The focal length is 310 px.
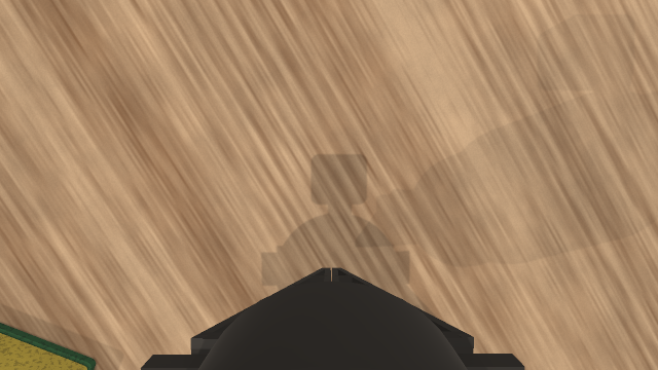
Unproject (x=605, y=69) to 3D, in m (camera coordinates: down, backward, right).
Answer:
(-0.072, -0.193, 0.172)

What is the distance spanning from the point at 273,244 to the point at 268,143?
6.4 centimetres

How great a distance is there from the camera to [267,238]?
7.73 inches

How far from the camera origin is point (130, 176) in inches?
7.56

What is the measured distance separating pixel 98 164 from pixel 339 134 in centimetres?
15.1

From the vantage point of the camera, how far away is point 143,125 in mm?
190

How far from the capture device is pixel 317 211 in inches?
7.70

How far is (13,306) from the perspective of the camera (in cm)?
19.6

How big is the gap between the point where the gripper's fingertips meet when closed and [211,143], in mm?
107

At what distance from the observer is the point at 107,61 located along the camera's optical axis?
187 mm

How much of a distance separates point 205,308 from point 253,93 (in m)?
0.140

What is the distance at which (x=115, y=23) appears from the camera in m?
0.186

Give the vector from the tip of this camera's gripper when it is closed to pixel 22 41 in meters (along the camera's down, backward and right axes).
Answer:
(-0.132, -0.021, -0.185)

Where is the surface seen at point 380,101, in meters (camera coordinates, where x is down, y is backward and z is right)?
(-0.052, -0.192, 0.032)

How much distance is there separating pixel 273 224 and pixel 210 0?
14.1 cm

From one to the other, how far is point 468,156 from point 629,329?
15.9 cm

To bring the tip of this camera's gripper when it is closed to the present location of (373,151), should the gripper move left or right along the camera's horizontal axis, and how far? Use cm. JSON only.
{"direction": "right", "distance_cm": 2.7}

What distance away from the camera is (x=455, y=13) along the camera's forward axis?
189 mm

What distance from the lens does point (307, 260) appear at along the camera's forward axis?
7.78 inches

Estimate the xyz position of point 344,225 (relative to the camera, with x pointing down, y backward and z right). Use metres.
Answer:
(0.026, -0.197, 0.010)

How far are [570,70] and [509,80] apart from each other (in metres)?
0.038
